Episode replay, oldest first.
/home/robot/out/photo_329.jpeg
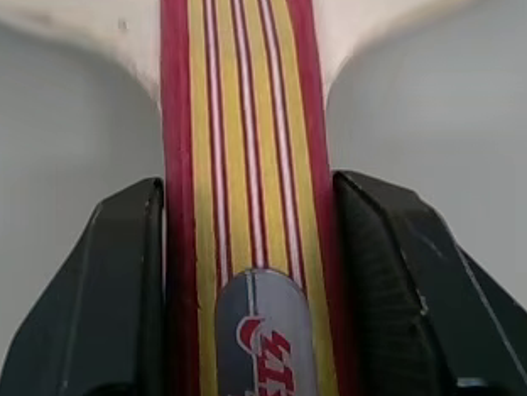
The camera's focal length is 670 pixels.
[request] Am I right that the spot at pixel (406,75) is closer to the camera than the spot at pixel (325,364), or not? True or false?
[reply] False.
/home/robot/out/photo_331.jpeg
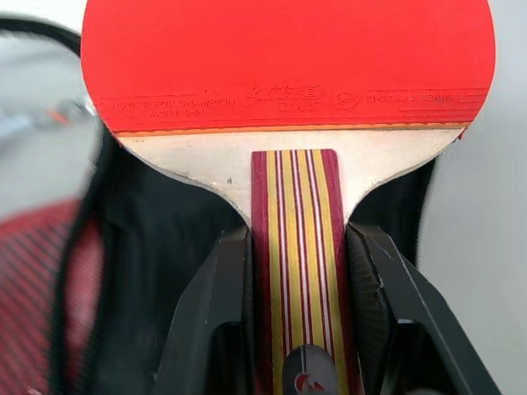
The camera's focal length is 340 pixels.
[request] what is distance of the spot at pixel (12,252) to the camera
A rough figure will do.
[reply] About 142 millimetres.
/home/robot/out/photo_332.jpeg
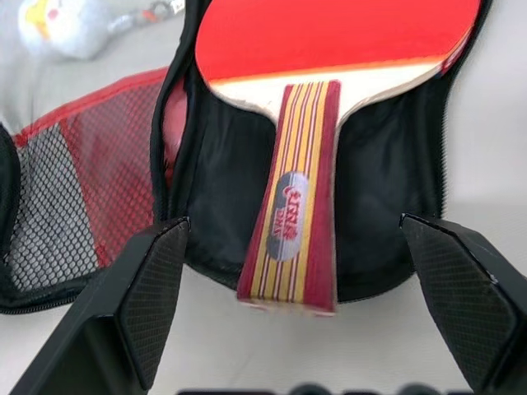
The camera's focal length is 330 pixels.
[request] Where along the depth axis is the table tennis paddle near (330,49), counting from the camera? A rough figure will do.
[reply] About 157 millimetres.
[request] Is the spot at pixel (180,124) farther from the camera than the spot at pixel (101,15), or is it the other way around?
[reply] The spot at pixel (101,15).
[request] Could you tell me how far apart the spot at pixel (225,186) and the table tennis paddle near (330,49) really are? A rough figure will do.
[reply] About 83 millimetres.
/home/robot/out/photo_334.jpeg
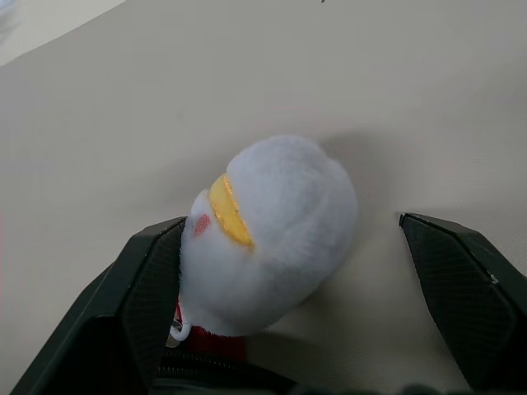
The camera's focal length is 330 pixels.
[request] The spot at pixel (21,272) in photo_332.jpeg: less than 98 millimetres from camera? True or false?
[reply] False.
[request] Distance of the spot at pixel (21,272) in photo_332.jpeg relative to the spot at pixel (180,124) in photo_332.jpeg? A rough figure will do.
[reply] About 116 millimetres.
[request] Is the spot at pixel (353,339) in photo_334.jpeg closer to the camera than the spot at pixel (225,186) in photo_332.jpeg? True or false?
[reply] True.
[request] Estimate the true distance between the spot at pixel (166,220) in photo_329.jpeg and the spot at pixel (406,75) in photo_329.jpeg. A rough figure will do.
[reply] About 62 millimetres.
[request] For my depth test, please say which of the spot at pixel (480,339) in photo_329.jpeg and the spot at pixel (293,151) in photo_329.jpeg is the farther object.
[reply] The spot at pixel (293,151) in photo_329.jpeg.
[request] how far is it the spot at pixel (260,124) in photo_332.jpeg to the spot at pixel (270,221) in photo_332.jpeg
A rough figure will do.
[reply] About 63 millimetres.
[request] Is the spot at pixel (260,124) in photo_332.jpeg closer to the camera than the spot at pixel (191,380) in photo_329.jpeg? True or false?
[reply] False.
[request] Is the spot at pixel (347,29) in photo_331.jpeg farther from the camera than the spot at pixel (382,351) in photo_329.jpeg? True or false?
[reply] True.
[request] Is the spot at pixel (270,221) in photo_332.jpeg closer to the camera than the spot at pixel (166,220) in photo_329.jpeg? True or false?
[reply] False.
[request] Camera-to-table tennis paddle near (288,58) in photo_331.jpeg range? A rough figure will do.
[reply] About 105 millimetres.
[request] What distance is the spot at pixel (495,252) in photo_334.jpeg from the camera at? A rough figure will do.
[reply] About 71 millimetres.
